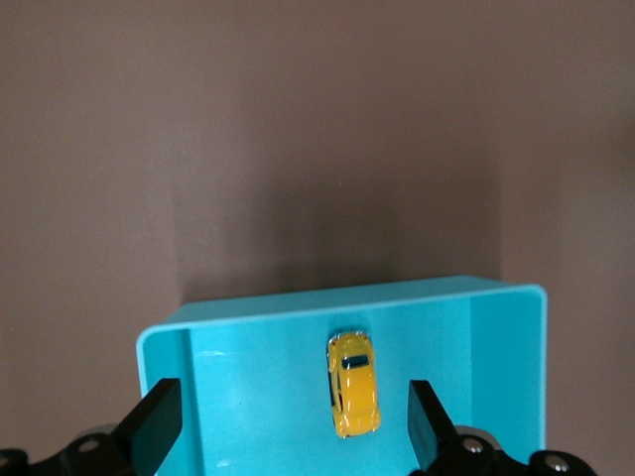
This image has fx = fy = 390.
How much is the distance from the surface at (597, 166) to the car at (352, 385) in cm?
36.6
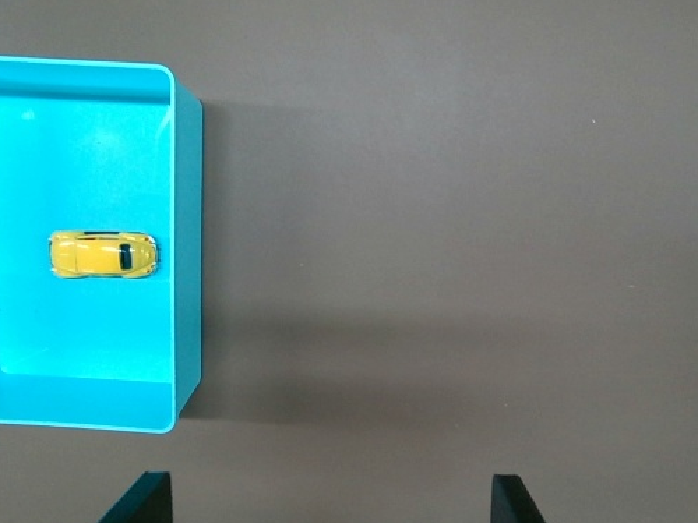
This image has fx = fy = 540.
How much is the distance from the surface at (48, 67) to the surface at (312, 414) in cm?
41.3
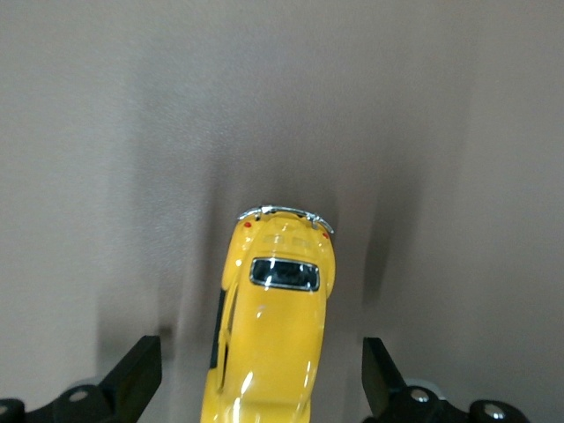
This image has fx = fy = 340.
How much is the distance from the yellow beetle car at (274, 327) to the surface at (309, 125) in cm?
8.8
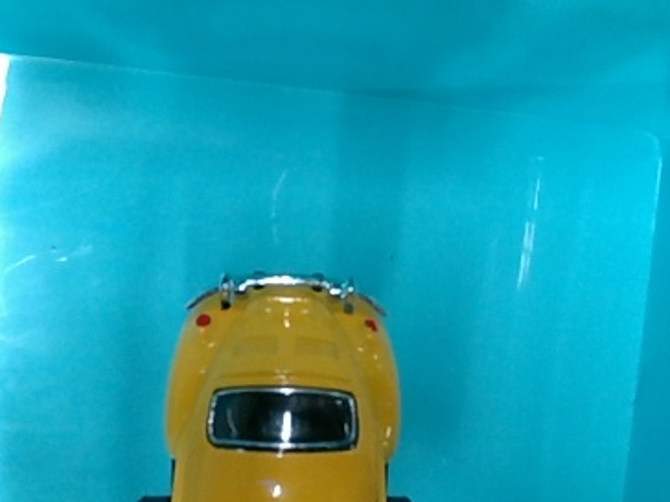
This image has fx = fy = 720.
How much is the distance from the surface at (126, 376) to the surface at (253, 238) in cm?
5.3
